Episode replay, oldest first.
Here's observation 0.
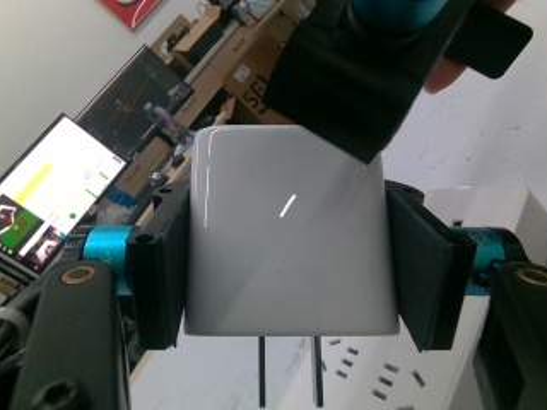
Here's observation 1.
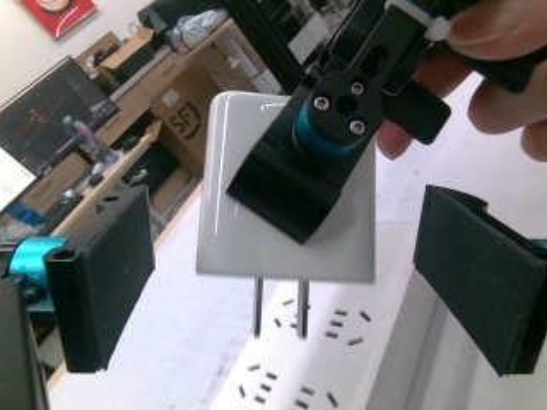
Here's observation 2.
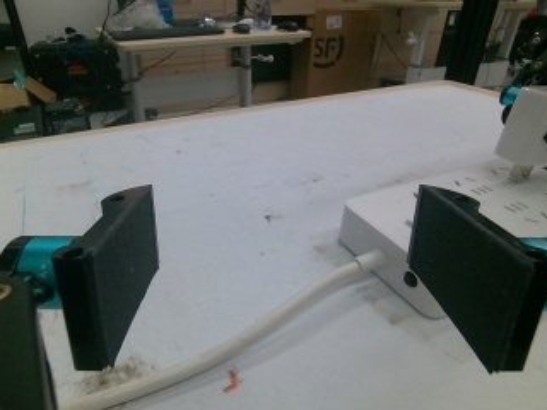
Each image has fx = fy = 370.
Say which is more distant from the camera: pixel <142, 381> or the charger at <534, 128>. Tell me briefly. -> Looks like the charger at <534, 128>.
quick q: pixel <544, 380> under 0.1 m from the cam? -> no
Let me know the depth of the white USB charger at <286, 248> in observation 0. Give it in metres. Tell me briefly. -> Approximately 0.075 m.
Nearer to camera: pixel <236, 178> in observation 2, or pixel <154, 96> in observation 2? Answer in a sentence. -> That would be pixel <236, 178> in observation 2.
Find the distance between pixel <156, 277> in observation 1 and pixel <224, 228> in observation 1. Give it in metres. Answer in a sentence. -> The distance is about 0.370 m.
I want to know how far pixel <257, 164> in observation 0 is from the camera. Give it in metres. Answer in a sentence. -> It's about 0.080 m away.
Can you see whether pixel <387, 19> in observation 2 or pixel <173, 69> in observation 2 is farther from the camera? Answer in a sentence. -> I'd go with pixel <387, 19> in observation 2.
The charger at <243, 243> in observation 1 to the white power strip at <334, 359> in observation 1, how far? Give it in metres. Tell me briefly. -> Just about 0.113 m.
